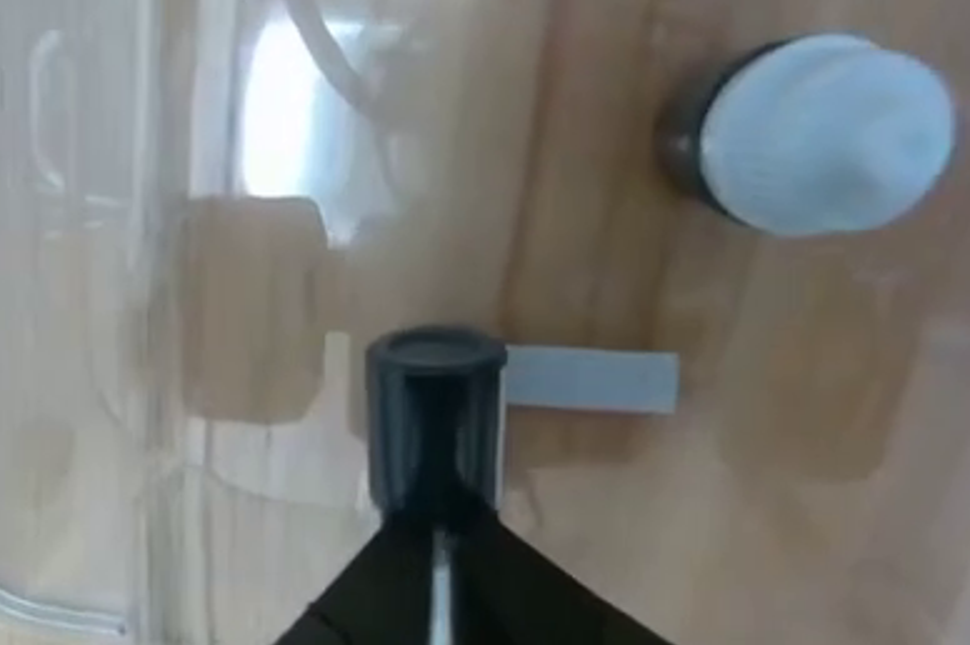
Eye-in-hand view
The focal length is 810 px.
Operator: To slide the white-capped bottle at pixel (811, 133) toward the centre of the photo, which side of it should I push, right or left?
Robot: right
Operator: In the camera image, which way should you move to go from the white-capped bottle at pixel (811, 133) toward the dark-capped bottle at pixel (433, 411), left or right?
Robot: left
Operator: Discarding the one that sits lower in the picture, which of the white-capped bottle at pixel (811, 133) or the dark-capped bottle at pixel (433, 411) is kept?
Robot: the white-capped bottle
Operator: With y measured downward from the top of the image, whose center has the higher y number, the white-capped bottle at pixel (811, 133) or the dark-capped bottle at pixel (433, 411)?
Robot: the dark-capped bottle
